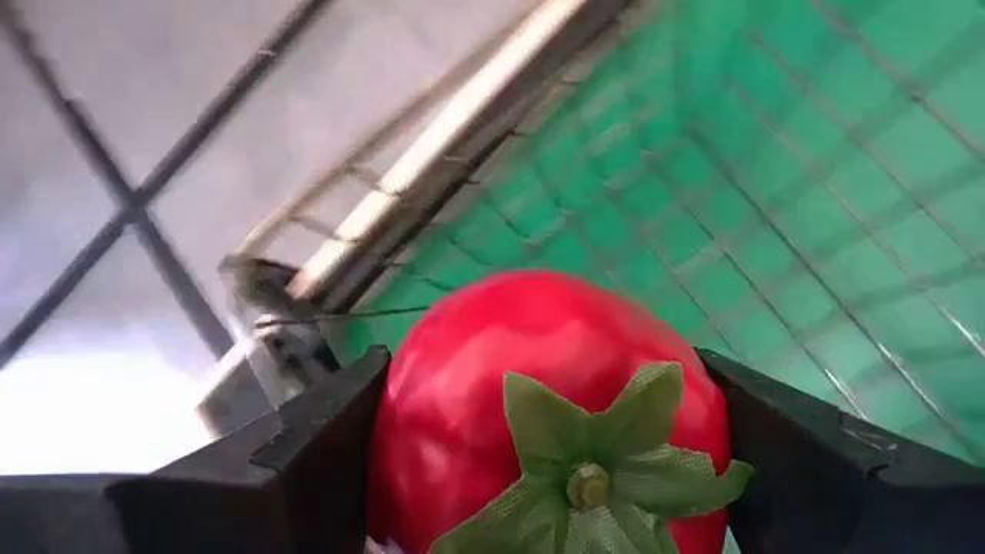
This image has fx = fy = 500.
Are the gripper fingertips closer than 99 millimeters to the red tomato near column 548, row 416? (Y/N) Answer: Y.
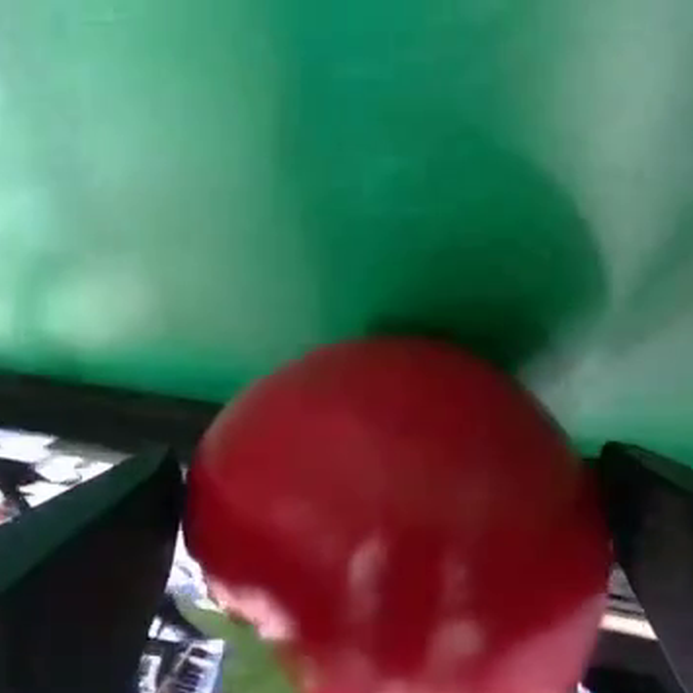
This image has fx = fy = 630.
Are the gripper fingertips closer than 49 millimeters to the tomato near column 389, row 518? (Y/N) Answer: Y.
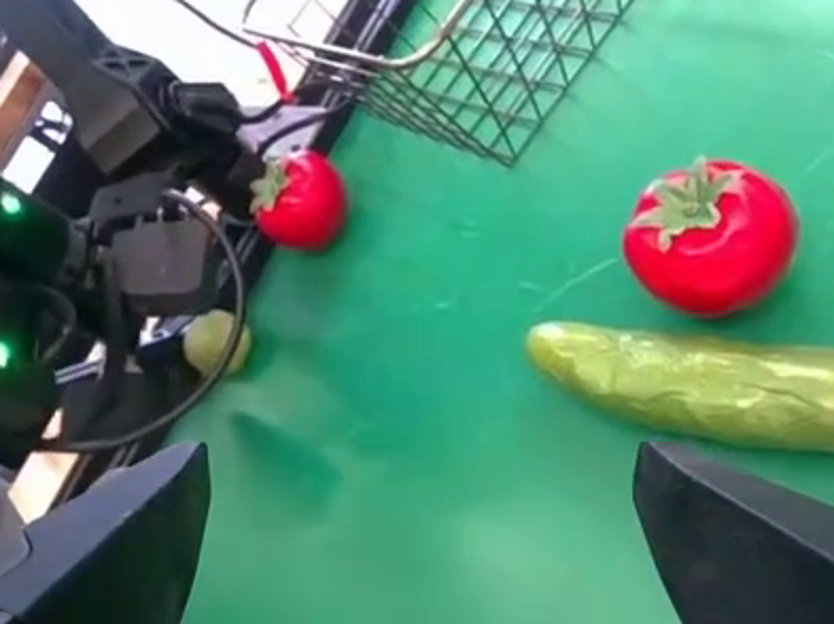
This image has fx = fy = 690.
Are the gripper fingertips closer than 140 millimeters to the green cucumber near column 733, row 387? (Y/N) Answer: N.
